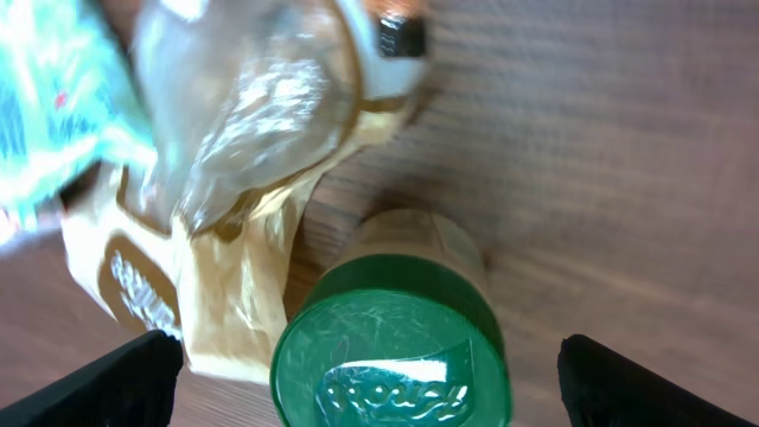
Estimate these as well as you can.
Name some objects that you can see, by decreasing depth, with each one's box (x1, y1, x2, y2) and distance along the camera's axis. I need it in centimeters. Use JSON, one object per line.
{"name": "light blue plastic bag", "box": [0, 0, 157, 210], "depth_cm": 16.2}
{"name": "beige plastic bag", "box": [63, 0, 423, 383], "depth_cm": 14.3}
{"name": "bottle with green cap", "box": [270, 210, 511, 427], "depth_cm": 9.4}

